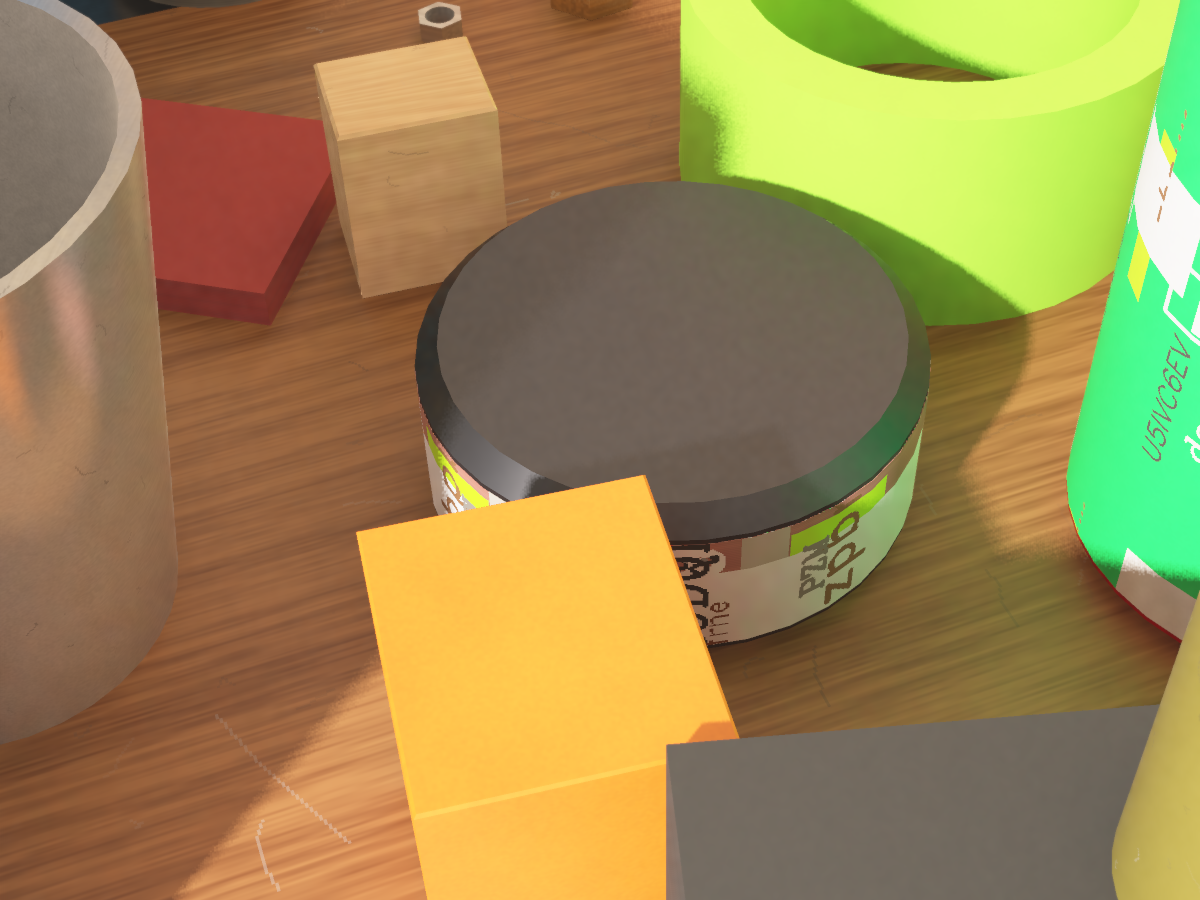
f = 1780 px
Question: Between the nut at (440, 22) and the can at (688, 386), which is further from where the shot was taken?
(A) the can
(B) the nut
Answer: B

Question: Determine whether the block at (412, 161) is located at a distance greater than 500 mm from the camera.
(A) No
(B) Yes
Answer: A

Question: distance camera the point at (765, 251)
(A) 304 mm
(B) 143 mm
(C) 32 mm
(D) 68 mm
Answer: A

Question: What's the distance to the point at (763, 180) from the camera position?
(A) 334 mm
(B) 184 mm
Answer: A

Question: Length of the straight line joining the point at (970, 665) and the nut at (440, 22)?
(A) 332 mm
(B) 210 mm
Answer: B

